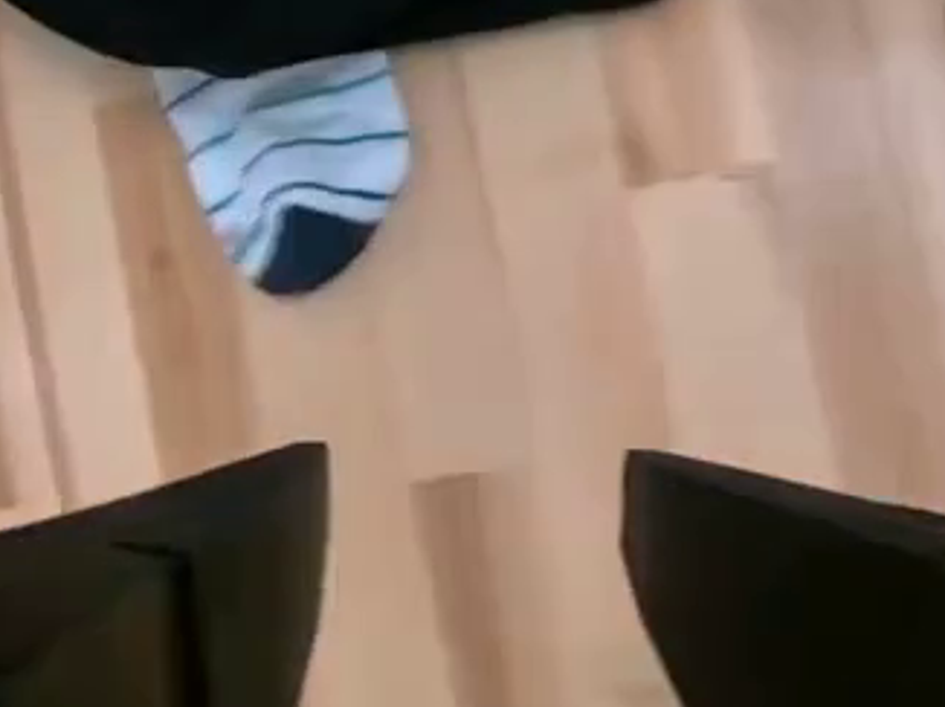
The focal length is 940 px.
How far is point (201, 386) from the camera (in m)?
0.33
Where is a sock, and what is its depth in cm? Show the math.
Location: (291, 131)
Endpoints: (278, 69), (297, 294)
Size in the image = sqrt((297 - 278)^2 + (294 - 69)^2) = 226 px
True size ≈ 7.6 cm
Depth = focal length * true size / size in the image = 940 * 7.6 / 226 = 31.6 cm
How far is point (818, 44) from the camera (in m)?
0.28
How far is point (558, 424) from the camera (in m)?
0.31
